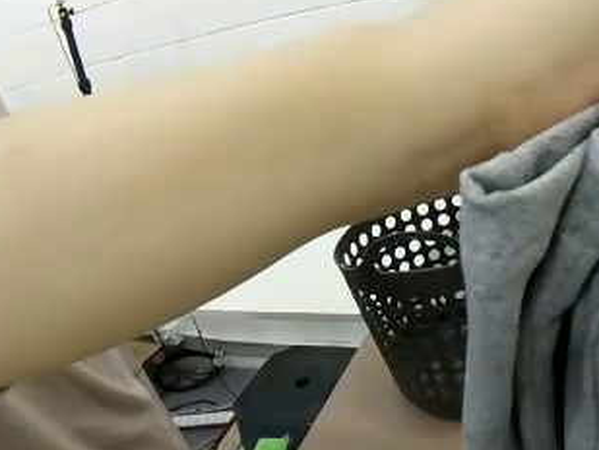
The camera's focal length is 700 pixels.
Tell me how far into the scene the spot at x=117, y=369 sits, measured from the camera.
about 0.643 meters

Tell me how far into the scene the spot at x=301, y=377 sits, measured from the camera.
about 1.441 meters

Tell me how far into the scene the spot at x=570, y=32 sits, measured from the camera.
about 0.167 meters

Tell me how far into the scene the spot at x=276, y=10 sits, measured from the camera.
about 1.903 meters

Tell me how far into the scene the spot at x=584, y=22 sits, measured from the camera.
about 0.167 meters

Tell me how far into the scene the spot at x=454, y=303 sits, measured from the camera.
about 0.658 meters

